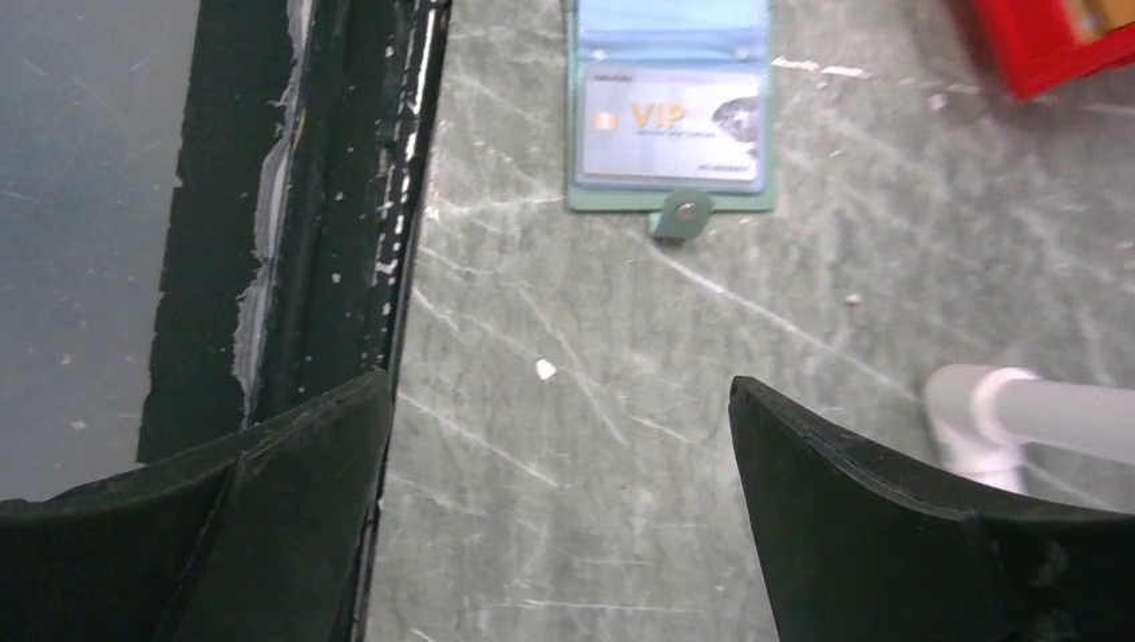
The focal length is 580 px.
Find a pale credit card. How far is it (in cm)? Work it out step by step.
Pixel: (673, 127)
Edges: (581, 121), (761, 126)
Apparent size = sqrt((761 - 581)^2 + (126 - 121)^2) = 180 px
True size ≈ 8.9 cm
Depth = focal length * true size / apparent size = 580 * 8.9 / 180 = 28.7 cm
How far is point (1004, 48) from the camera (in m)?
0.268
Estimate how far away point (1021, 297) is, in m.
0.296
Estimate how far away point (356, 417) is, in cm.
12.8
